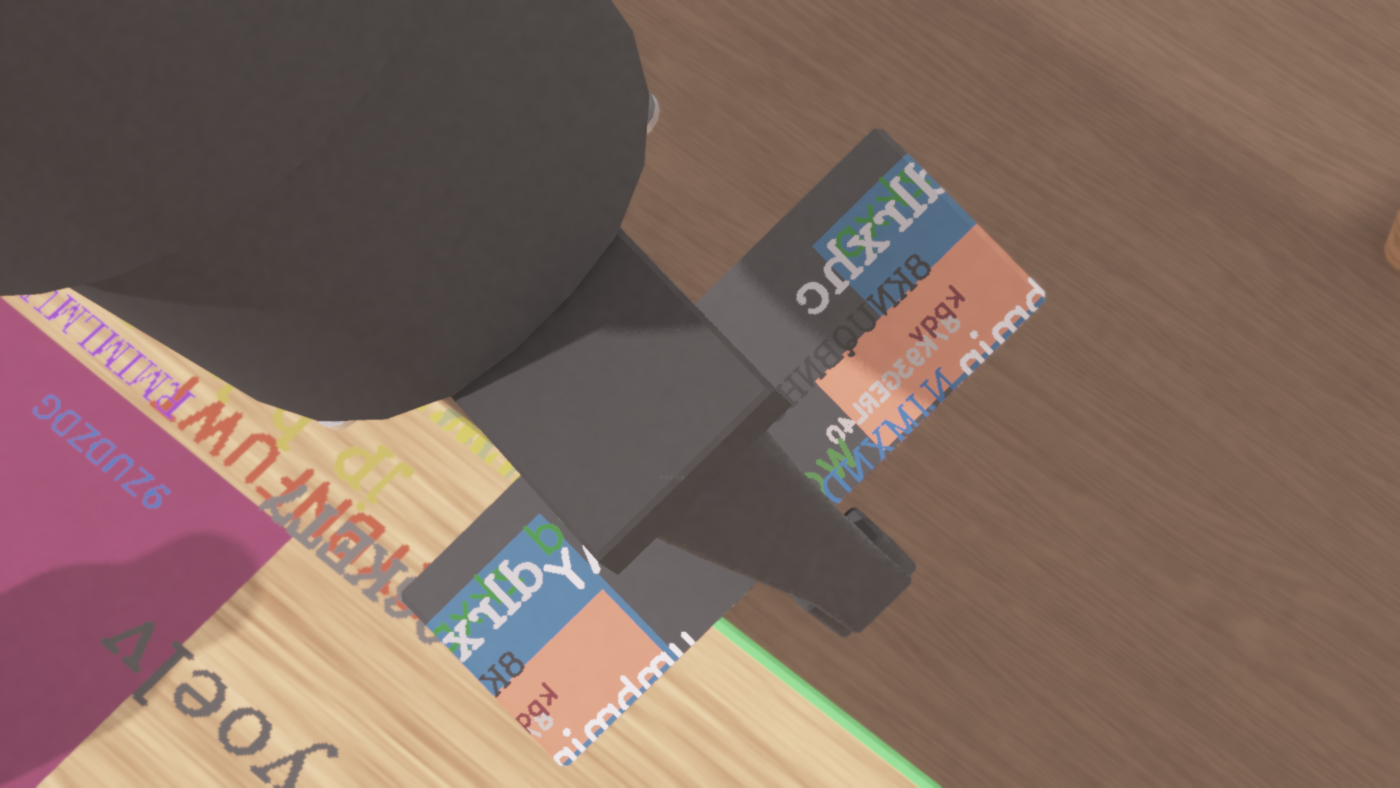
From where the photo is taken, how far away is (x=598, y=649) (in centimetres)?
33.6

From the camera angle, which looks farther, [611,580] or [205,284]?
[611,580]

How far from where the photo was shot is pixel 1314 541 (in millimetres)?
1504

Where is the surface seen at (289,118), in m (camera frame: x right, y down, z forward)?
(-0.028, -0.019, 0.200)

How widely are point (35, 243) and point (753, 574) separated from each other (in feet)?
0.370

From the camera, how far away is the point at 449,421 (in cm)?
76.0

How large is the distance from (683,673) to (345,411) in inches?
18.67

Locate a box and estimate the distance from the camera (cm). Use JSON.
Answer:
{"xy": [856, 382], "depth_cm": 33.5}

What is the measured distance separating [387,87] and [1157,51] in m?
1.476

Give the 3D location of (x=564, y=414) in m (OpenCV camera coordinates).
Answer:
(-0.012, 0.002, 0.255)

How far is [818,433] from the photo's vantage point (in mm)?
335

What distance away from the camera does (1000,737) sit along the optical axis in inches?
57.06

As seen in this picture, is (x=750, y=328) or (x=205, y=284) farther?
(x=750, y=328)

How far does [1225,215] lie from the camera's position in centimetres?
160.1

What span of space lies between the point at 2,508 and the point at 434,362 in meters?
0.521

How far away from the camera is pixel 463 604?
33.8cm

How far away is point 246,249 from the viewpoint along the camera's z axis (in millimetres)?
221

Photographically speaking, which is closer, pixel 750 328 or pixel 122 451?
pixel 750 328
